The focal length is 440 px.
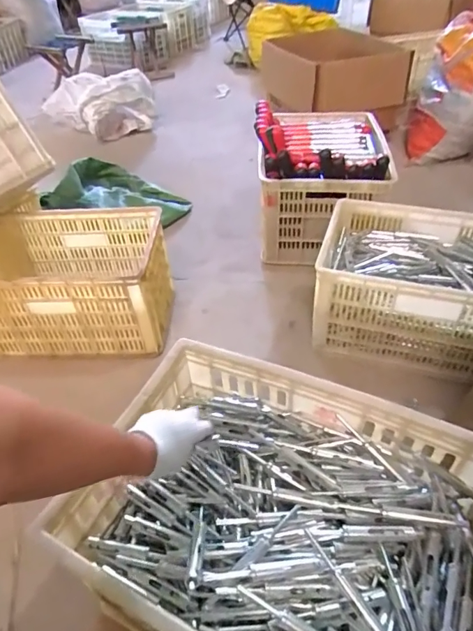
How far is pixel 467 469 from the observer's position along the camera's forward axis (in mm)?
615

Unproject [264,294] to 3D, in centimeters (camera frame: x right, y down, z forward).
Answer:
(7.8, -6.1, 124.7)

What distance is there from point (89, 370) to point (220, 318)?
0.365 metres

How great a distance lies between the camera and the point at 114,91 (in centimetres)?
191.8

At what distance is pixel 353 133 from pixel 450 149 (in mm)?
613

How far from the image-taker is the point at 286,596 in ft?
1.692

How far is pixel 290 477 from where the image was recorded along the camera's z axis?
62.9cm

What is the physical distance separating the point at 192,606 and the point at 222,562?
0.061 m

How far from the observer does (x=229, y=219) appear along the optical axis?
5.799 ft

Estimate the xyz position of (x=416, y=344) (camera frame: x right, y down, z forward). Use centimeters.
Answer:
(40.0, 6.4, 97.2)

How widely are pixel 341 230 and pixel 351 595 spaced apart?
793 millimetres

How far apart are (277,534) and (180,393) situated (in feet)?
0.906

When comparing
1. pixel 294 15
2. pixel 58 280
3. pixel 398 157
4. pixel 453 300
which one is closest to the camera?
pixel 453 300

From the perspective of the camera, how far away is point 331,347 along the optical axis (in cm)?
106.1

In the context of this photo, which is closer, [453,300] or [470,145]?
[453,300]

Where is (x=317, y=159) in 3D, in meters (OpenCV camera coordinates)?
(0.224, -0.430, 1.208)

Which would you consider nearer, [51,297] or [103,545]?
[103,545]

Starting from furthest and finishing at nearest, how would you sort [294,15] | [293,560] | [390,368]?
[294,15] → [390,368] → [293,560]

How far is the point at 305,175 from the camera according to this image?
3.875ft

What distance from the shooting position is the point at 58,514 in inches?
21.14

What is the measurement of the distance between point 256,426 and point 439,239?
2.254 feet

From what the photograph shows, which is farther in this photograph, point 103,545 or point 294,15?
point 294,15

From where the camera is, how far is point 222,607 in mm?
519
